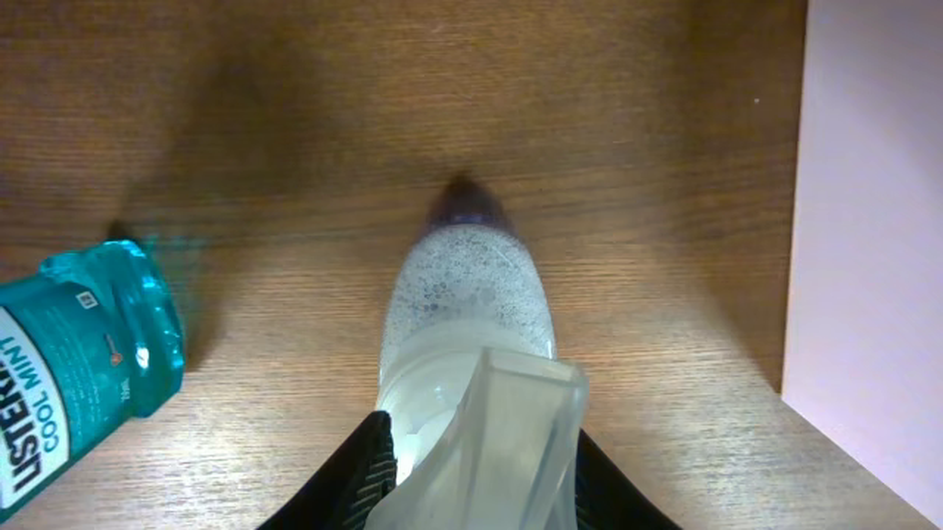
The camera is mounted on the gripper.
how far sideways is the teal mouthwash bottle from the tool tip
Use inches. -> 5.4 to the left
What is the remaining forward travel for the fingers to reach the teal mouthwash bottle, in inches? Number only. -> 2.7
